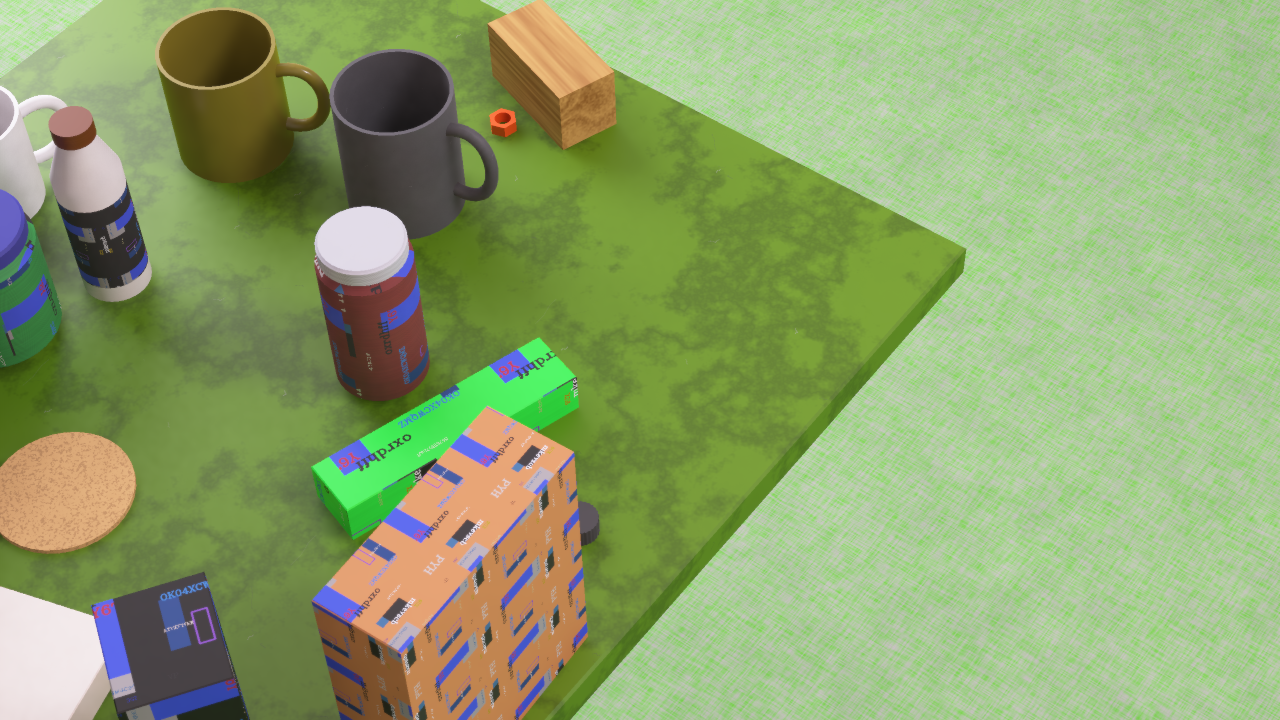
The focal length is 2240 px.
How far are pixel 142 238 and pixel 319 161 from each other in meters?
0.16

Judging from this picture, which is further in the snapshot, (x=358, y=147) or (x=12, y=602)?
(x=358, y=147)

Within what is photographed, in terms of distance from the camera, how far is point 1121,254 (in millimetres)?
2619

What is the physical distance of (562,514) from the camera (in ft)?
4.33

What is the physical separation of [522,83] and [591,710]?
0.77 m

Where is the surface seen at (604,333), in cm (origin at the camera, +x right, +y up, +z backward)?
(-2.5, 1.9, -160.9)

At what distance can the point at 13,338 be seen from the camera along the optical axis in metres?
1.58

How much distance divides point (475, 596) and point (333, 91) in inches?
19.59

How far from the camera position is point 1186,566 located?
7.684 feet

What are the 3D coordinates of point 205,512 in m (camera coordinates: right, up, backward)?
(-0.294, -0.103, -1.517)

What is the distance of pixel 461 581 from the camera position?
123.8 centimetres

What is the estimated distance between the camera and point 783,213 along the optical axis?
1679 mm

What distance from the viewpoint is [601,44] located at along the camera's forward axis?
9.401ft

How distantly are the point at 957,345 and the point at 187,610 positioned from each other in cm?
144.9

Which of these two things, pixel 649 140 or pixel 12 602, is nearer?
pixel 12 602

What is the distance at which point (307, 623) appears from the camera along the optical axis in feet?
4.79

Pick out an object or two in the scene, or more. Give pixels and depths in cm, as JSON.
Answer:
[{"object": "nut", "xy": [503, 117], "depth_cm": 174.3}, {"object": "jar", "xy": [371, 303], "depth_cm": 148.6}]
